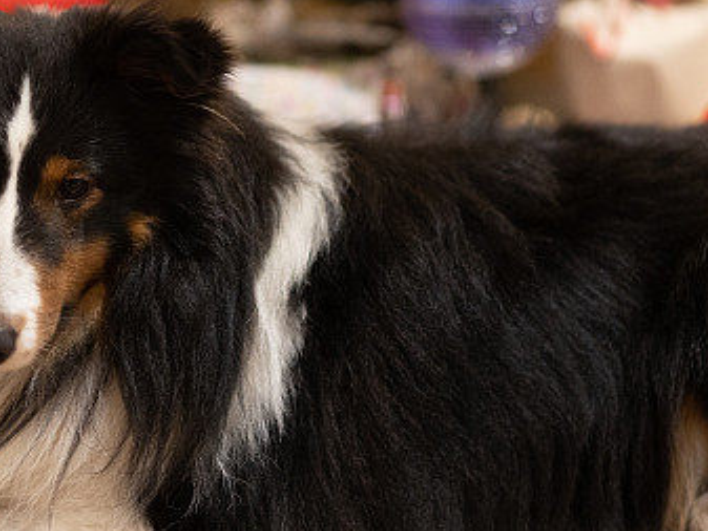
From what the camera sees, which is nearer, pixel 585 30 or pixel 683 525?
pixel 683 525

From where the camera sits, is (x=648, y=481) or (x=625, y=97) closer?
(x=648, y=481)

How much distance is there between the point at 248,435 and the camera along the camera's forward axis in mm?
1974

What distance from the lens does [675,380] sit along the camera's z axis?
2123 millimetres

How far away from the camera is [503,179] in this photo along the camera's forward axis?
2.17 meters

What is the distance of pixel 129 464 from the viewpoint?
1959mm

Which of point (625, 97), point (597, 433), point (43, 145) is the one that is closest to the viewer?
point (43, 145)

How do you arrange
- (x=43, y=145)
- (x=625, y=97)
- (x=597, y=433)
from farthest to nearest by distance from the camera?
(x=625, y=97) → (x=597, y=433) → (x=43, y=145)

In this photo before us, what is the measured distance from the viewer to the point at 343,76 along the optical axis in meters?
3.61

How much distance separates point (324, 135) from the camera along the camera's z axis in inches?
85.1

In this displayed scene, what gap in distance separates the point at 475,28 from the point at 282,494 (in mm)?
1601

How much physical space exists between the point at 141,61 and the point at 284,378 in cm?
45

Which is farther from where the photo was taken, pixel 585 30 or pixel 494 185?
pixel 585 30

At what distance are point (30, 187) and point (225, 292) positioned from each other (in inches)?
10.1

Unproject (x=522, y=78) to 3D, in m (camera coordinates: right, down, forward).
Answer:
(0.40, -0.44, 3.85)

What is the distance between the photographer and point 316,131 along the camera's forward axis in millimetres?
2164

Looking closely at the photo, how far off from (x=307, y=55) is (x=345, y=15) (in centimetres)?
15

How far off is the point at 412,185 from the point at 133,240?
42 cm

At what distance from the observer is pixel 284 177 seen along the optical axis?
6.56ft

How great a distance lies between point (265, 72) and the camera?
11.7 feet

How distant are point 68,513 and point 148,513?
0.32ft

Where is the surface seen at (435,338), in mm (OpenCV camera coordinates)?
(104, 93, 2072)

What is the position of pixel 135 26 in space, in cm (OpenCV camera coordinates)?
(-24, -26, 176)
